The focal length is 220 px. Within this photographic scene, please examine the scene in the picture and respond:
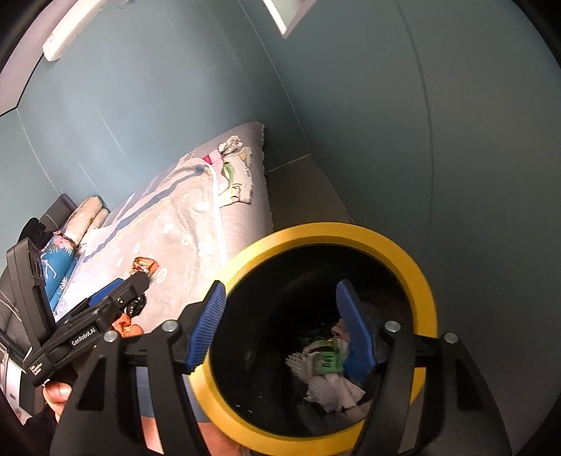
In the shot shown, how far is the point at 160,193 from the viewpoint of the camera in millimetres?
856

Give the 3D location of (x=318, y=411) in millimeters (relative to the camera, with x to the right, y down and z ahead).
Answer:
(66, 331, 278)

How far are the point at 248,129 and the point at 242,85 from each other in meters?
0.38

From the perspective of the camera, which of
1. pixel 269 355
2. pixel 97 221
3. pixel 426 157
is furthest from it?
pixel 97 221

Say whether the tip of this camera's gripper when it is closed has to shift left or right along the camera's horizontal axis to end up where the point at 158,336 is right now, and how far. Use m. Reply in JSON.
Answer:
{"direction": "left", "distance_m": 0.051}

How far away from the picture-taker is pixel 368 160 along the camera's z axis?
0.46m

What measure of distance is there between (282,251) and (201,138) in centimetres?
157.8

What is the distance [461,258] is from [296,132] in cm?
159.5

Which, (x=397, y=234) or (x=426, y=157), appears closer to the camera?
(x=426, y=157)

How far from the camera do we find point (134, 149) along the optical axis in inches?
57.88

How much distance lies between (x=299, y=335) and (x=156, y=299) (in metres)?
0.33

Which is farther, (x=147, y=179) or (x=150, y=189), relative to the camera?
(x=147, y=179)

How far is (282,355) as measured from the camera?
352mm

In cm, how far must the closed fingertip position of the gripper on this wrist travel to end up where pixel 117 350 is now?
10.0

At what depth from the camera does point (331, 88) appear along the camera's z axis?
0.46 m

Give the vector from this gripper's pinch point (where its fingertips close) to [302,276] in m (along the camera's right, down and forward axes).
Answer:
(0.029, 0.034, 0.178)

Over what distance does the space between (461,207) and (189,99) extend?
172.7 cm

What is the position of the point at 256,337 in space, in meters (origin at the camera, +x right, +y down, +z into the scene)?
(-0.039, 0.169, 0.303)

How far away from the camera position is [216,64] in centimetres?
117.2

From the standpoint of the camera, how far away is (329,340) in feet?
1.15

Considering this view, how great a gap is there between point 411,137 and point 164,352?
0.33 m

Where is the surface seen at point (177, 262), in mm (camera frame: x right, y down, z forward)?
(-253, 85, 479)

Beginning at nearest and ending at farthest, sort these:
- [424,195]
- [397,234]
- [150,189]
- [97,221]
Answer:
[424,195] < [397,234] < [150,189] < [97,221]

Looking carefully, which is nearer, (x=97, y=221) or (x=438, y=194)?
(x=438, y=194)

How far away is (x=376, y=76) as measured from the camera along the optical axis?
235 mm

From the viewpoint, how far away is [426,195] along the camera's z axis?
0.856 feet

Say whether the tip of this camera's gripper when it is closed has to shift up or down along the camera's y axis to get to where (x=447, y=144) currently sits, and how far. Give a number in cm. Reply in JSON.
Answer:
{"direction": "up", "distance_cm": 12.6}
